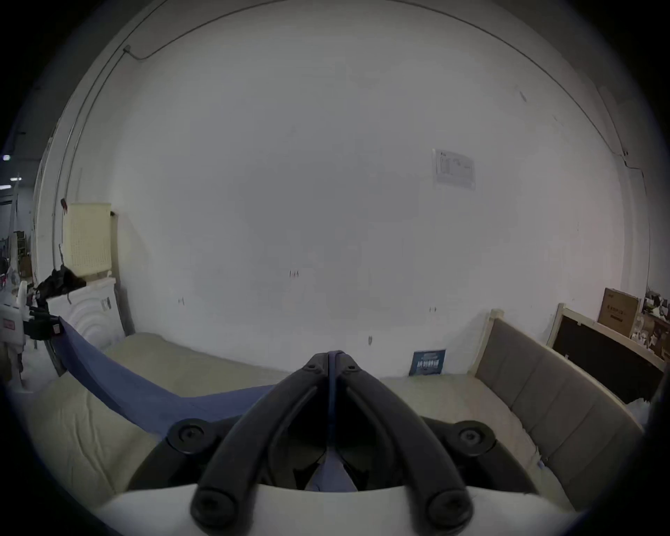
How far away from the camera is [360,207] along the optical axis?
766 mm

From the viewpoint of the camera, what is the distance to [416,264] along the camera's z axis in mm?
804

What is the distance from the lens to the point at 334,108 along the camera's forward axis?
69.5 cm

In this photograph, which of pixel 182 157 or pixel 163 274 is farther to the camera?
pixel 163 274

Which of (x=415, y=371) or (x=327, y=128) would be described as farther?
(x=415, y=371)

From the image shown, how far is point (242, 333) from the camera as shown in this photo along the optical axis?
2.735ft

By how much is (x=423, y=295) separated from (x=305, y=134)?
0.868m

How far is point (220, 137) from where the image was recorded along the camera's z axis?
2.286 ft

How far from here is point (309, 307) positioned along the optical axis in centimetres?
82.1

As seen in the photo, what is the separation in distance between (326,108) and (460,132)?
2.217 feet

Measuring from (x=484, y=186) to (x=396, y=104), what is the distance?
0.583m

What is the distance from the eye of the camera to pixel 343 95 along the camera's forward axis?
0.683 m

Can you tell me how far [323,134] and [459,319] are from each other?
1.072m

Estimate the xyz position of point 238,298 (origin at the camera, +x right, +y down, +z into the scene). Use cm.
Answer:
(-42.9, 13.6, 81.1)

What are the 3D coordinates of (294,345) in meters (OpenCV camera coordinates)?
(-0.183, 0.348, 0.844)

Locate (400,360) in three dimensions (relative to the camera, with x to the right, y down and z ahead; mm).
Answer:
(318, 448, 867)

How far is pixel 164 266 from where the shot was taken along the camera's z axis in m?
0.782

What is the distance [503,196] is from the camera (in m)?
0.761

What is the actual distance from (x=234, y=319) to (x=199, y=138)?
91.5cm

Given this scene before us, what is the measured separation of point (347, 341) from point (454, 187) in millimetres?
861

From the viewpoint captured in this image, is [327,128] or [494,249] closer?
[327,128]
